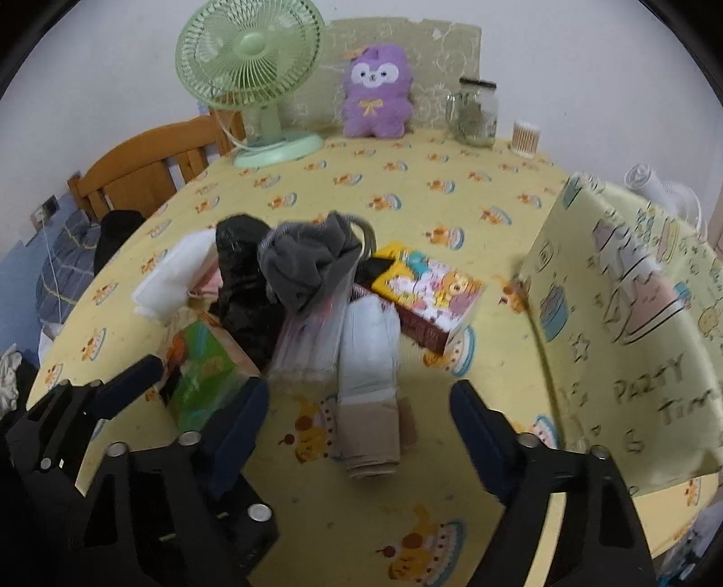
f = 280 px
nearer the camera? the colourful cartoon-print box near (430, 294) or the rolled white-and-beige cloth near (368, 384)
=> The rolled white-and-beige cloth.
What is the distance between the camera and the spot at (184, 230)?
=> 27.8 centimetres.
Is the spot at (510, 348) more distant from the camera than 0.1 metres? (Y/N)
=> Y.
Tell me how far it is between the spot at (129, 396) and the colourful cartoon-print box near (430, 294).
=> 16.6 centimetres.
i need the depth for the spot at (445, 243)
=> 22.4 centimetres.
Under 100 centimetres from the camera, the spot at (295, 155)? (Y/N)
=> Y.
